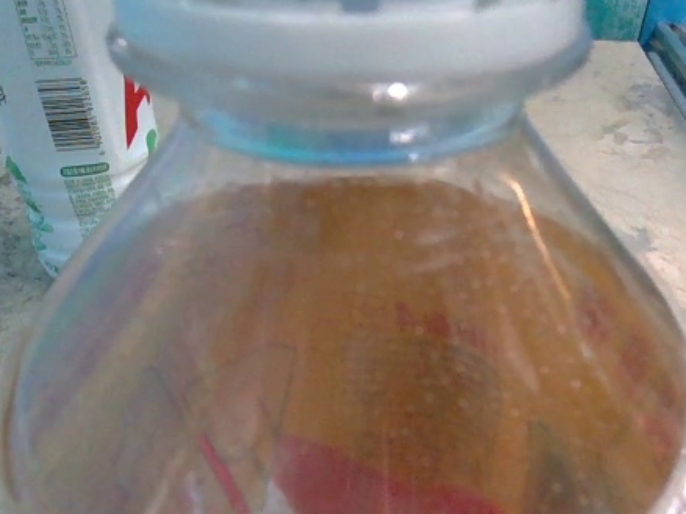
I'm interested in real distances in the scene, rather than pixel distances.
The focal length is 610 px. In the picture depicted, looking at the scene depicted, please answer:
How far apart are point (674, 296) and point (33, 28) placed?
0.279 metres

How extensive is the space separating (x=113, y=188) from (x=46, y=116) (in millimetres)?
38

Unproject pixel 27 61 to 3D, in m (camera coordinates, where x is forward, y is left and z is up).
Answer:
(0.217, 0.112, 0.069)

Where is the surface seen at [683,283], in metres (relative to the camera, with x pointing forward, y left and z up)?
(0.276, -0.156, -0.012)

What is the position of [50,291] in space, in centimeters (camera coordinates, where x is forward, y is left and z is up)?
(26.4, 12.6, -1.5)

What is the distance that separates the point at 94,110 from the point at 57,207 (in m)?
0.047

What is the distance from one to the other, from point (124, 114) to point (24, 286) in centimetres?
10.3

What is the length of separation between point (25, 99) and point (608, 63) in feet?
1.494

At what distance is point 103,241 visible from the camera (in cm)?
26.2

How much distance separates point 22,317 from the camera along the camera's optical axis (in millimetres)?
269

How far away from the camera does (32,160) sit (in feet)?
0.787

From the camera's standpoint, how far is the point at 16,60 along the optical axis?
21.6 cm

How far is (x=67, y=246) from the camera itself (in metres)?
0.265

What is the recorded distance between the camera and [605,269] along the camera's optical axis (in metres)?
0.280

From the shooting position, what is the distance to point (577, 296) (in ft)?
0.836

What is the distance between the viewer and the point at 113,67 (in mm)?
235

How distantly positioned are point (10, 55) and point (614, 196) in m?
0.299

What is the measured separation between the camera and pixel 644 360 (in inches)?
9.25
